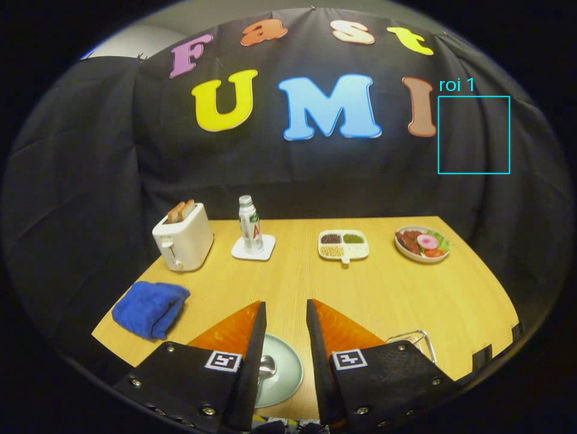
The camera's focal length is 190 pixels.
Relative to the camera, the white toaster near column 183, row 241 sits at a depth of 44.7 cm.
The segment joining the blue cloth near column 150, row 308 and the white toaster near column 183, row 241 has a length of 22.5 cm.
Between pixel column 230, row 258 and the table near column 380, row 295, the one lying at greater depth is pixel column 230, row 258.
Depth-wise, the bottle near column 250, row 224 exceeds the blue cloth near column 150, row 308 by 26.7 cm.
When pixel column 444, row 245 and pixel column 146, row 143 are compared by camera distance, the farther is pixel column 146, row 143.
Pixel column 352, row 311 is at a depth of 34.7 cm.
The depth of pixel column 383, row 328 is 28.6 cm.
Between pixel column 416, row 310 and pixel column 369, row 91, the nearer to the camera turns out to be pixel column 416, row 310.
